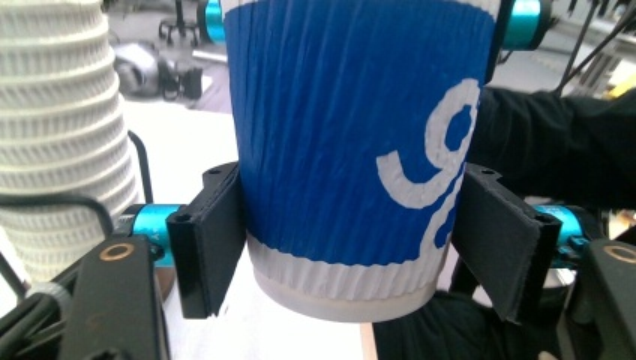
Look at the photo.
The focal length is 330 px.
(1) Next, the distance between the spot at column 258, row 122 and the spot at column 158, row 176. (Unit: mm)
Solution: 373
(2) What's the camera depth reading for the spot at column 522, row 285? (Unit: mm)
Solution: 70
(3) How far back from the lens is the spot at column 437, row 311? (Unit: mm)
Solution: 384
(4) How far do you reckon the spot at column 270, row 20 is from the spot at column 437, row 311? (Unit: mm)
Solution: 401
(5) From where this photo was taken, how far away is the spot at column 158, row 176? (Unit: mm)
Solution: 397
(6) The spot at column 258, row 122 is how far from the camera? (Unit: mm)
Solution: 72
